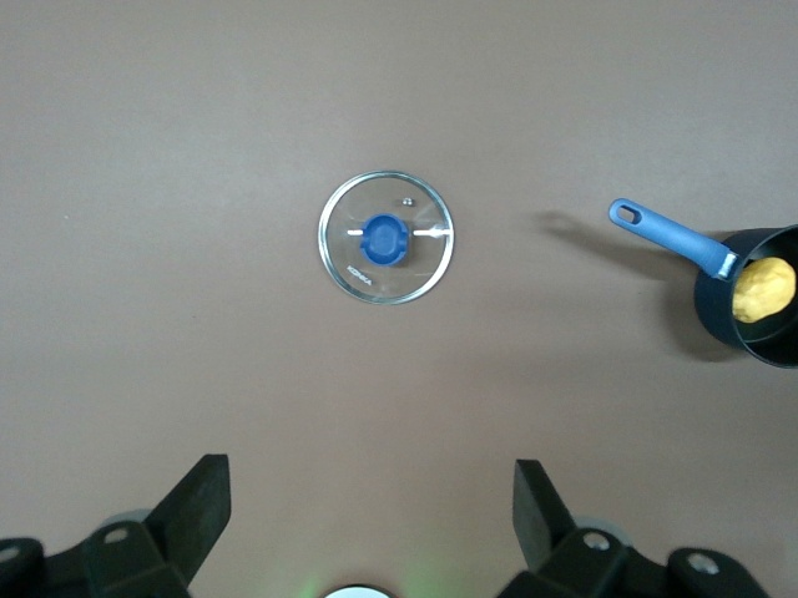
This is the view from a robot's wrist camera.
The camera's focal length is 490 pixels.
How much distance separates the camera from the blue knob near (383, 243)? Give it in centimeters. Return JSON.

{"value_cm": 57.4}

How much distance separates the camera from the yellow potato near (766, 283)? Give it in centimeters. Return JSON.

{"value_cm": 58.2}

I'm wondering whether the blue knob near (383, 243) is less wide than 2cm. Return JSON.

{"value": false}

